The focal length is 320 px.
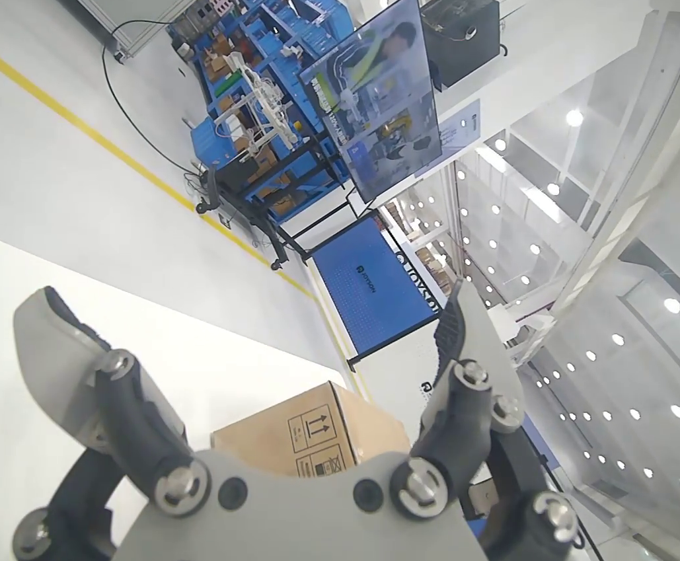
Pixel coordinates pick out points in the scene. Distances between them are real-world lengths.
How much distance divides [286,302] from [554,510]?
106.73 inches

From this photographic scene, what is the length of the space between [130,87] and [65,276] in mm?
2672

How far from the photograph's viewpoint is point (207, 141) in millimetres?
2659

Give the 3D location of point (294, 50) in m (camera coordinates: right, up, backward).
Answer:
(-0.519, 2.693, -3.521)

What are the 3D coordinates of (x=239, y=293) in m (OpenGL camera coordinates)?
(-0.657, -0.088, -2.025)

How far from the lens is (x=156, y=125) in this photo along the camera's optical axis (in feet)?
7.159

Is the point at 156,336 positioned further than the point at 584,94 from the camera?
No

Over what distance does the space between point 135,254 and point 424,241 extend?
211.24 inches

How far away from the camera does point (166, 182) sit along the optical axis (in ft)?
6.248

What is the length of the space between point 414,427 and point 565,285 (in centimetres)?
435.9

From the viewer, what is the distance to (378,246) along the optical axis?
3.860 metres

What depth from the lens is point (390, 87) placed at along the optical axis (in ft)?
6.948

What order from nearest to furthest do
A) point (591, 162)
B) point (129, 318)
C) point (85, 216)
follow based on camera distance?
point (129, 318) → point (85, 216) → point (591, 162)

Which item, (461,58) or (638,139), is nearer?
(461,58)

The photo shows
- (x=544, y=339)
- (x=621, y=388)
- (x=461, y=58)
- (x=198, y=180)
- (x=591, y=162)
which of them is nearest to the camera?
(x=198, y=180)

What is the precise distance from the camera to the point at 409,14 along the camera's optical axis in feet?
5.821

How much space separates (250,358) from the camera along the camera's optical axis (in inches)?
20.52

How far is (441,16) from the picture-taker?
116.76 inches

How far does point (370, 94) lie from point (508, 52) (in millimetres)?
2169

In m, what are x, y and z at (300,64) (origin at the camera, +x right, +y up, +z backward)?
(-0.431, 2.420, -3.391)

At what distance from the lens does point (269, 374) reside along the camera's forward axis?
55.7 cm

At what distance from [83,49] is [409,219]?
5.281 m

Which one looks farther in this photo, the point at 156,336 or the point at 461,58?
the point at 461,58
